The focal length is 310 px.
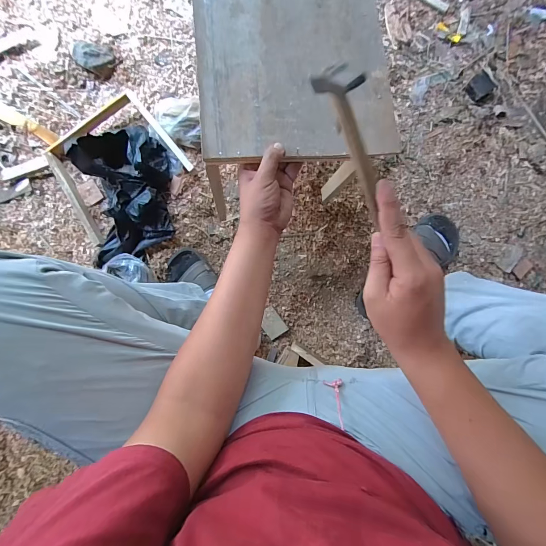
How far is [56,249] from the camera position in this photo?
0.766 meters

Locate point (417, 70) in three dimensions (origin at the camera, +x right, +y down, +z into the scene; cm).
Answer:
(36.8, -51.3, 79.6)

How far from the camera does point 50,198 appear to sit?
775mm

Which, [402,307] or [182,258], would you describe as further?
[182,258]

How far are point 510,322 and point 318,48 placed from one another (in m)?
0.499

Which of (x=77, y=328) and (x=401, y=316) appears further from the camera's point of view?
(x=77, y=328)

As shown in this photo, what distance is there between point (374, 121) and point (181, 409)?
17.73 inches

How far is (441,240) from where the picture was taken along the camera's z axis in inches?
27.52

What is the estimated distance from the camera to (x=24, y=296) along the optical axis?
32.9 cm

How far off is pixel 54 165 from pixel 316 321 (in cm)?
73.1

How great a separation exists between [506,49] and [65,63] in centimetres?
112.7

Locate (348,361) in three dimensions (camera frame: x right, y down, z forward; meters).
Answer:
(0.174, 0.204, 0.722)

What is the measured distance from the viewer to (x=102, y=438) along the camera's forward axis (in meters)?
0.348

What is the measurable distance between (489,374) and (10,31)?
4.120 feet

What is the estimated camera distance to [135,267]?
2.176 feet

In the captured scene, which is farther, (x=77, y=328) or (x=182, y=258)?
(x=182, y=258)

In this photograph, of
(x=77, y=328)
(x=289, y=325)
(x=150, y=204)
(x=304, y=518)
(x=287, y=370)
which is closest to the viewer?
(x=304, y=518)

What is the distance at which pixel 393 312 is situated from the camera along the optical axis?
0.305 metres

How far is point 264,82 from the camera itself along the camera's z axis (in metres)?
0.454

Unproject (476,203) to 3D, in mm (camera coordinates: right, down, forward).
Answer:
(502, -170, 773)

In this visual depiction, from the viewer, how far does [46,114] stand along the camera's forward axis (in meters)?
0.771

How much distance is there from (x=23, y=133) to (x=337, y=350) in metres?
0.929

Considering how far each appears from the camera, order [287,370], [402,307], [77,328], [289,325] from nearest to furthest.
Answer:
[402,307]
[77,328]
[287,370]
[289,325]
